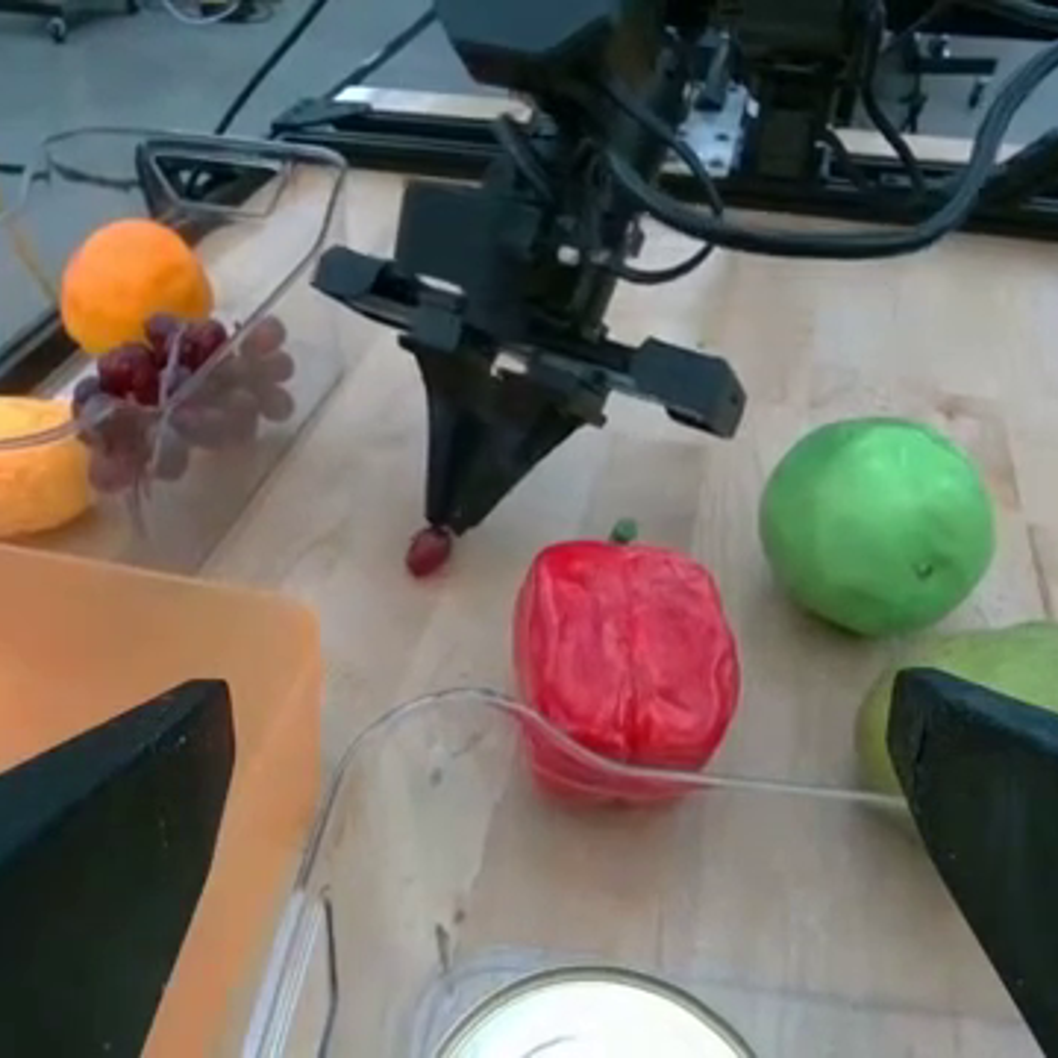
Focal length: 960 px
Which object has less sideways clearance from the picture's right border, the red bell pepper at [624, 662] or the berry? Return JSON. -> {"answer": "the red bell pepper"}
If I crop a thin strip at a time from the right side, which of the red bell pepper at [624, 662] or the berry stays in the picture longer? Return JSON. -> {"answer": "the berry"}
